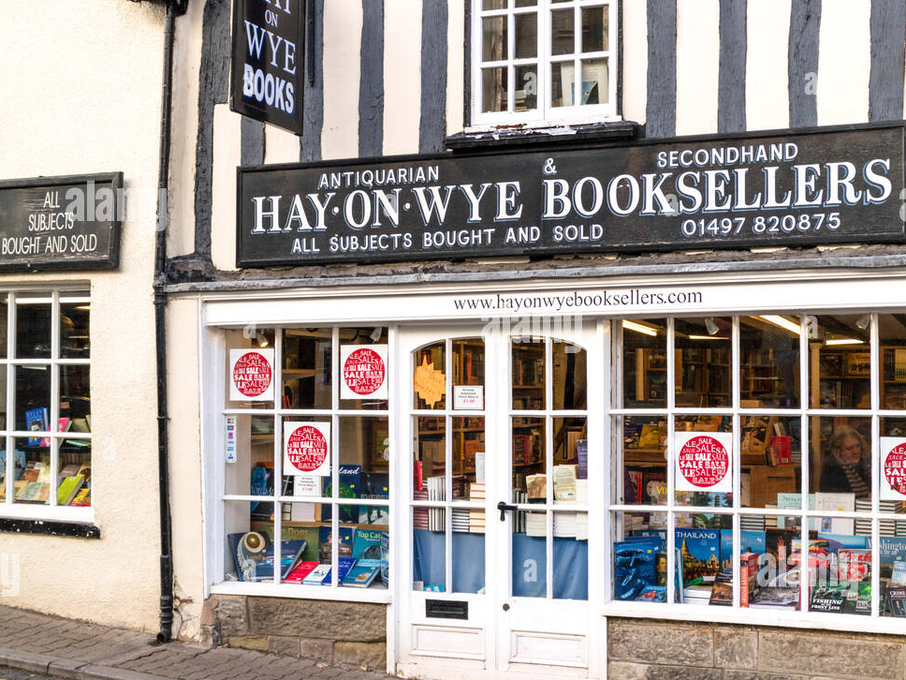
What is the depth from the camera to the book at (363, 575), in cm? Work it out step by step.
Opposite edges: (342, 584), (380, 561)
Actual size across the line of sight ≈ 30.4 cm
Apparent size = √((380 - 342)² + (584 - 561)²) = 44 px
Focal length ≈ 1090 px
Distance from the camera = focal length × actual size / apparent size = 1090 × 30.4 / 44 = 753.1 cm
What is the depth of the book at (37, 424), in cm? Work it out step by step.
Opposite edges: (36, 407), (39, 446)
Actual size across the line of sight ≈ 30.9 cm
Apparent size = √((39 - 36)² + (446 - 407)²) = 39 px
Distance from the camera = focal length × actual size / apparent size = 1090 × 30.9 / 39 = 863.6 cm
